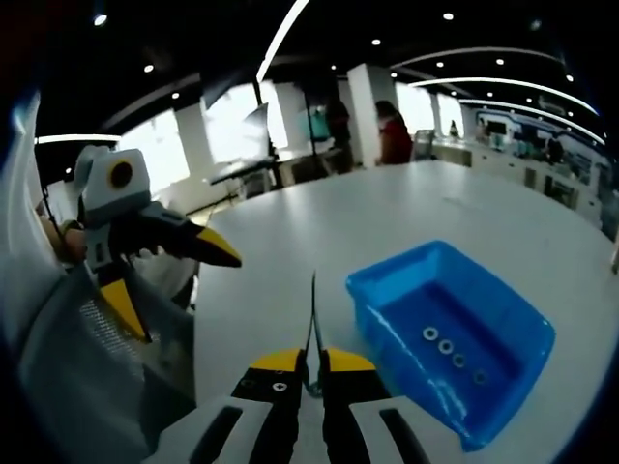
1. Guess how far point <410, 208> is from the lens. Measure in mm. No need to be exact.
~406 mm.
2. Please tell me the depth of point <330, 169> as seen from the camera. Measure in mm. No need to be exact.
~2282 mm.
3. distance camera point <299, 281>
Measure in mm. No need to be exact.
~262 mm.
4. distance from camera to point <223, 231>, in mm? No need to be exact.
~467 mm.
5. How much further from the camera does point <267, 285> appear to be than point <163, 220>, in mm? No need to be exact.
~112 mm.
6. Find the depth of point <296, 85>. Measure in mm. No need to be exact.
~1587 mm.
